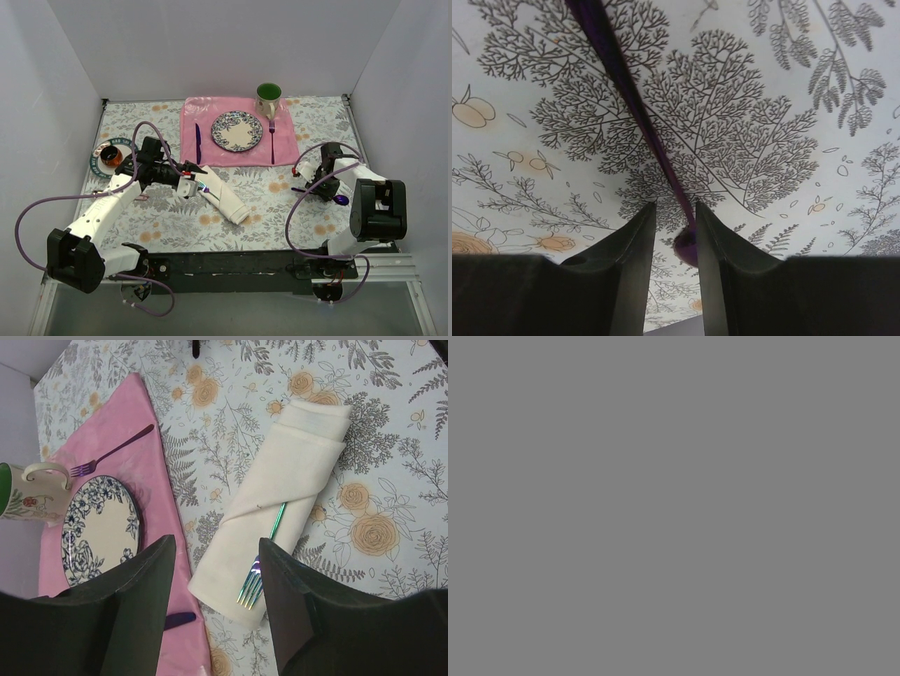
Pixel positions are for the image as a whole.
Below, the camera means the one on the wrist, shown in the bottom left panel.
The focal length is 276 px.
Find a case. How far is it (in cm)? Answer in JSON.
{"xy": [293, 465], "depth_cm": 27.7}
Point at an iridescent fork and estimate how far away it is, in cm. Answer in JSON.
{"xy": [252, 581], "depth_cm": 30.0}
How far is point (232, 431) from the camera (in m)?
0.362
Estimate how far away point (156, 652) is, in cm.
11.1
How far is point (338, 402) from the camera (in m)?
0.293
